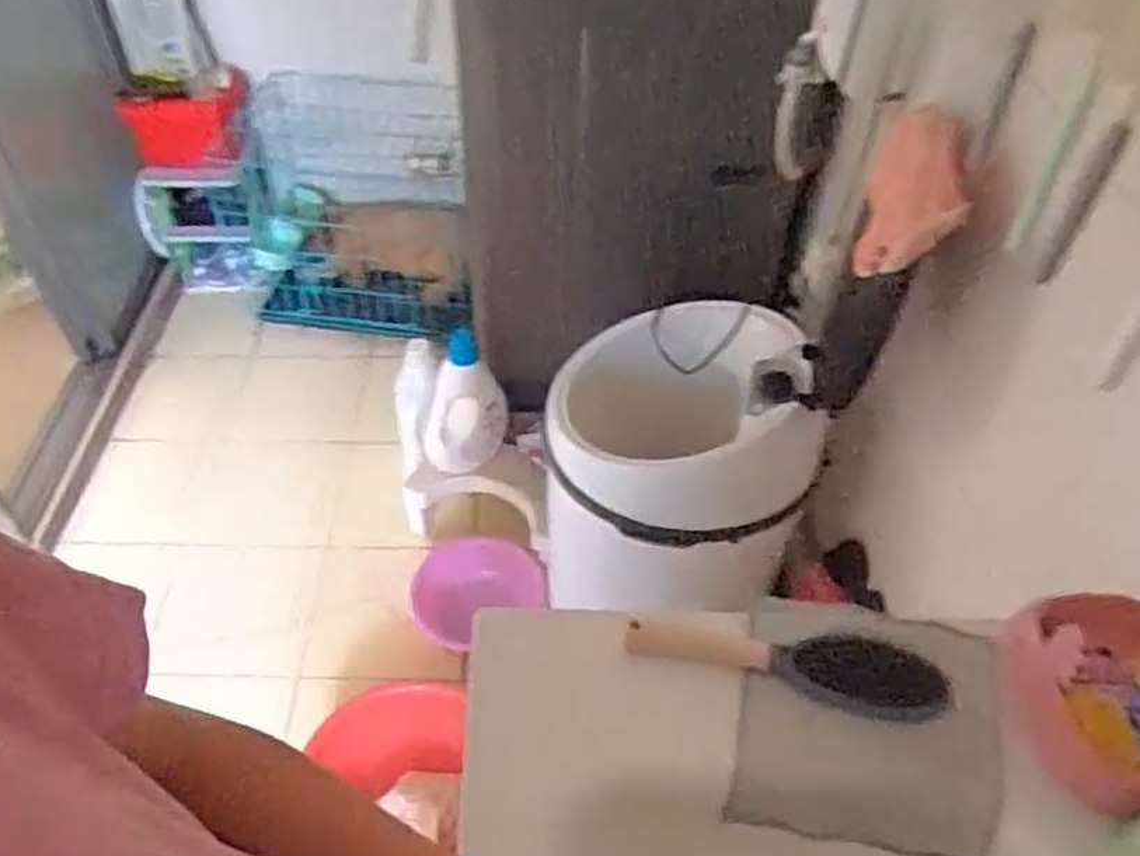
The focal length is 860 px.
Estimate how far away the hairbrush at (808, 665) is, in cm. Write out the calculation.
Opposite edges: (634, 619), (950, 704)
True size across the line of sight ≈ 24.5 cm
Size in pixels = √((950 - 634)² + (704 - 619)²) = 327 px
Distance from the camera = focal length · true size / size in pixels = 860 · 24.5 / 327 = 64.4 cm
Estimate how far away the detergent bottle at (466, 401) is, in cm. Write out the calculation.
Opposite edges: (471, 331), (438, 471)
True size across the line of sight ≈ 27.4 cm
Size in pixels = √((471 - 438)² + (471 - 331)²) = 144 px
Distance from the camera = focal length · true size / size in pixels = 860 · 27.4 / 144 = 163.6 cm
